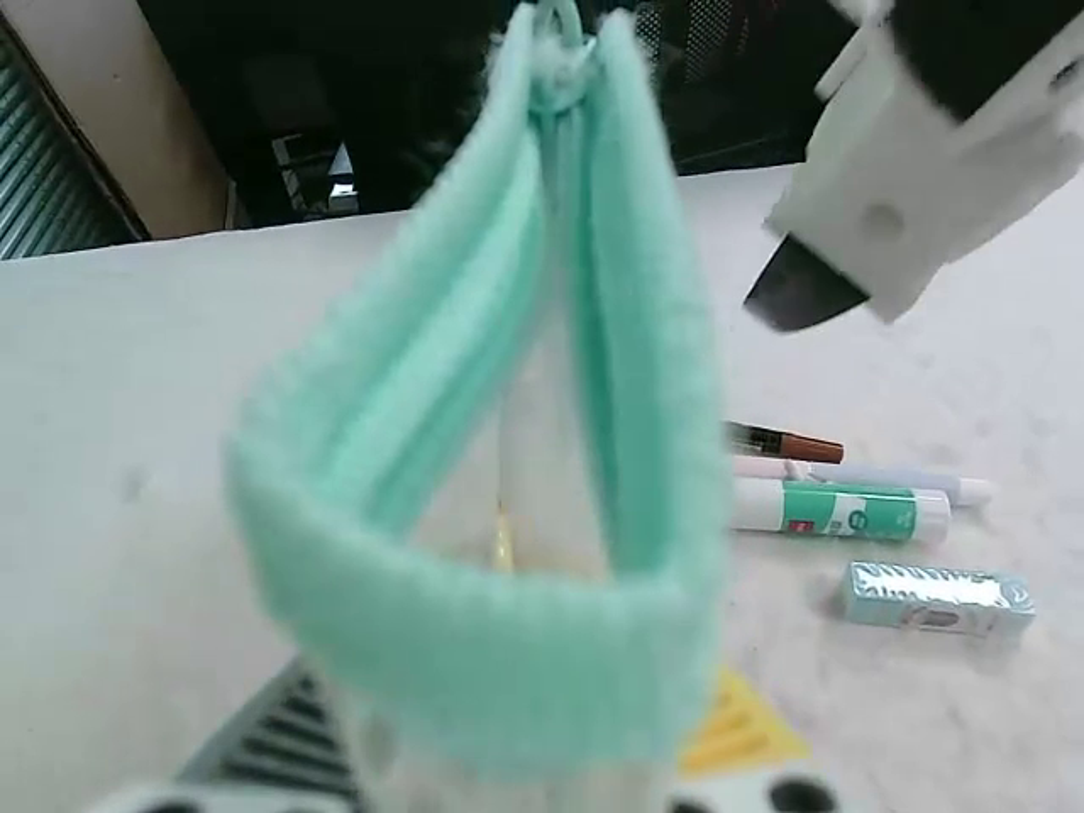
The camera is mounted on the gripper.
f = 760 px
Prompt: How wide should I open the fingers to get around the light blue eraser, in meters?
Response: 0.021 m.

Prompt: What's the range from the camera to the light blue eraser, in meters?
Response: 0.263 m.

